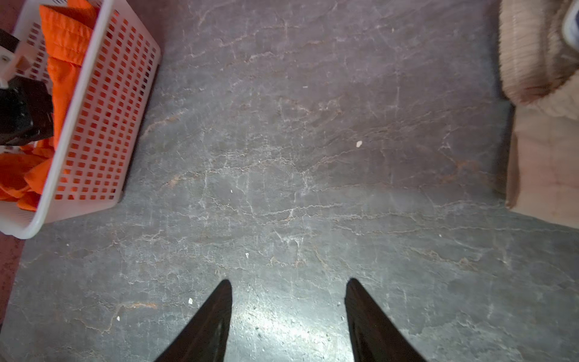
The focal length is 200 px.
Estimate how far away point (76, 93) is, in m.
0.246
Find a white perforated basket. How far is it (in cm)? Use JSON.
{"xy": [83, 186], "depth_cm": 28.1}
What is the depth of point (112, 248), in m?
0.339
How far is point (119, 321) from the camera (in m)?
0.309
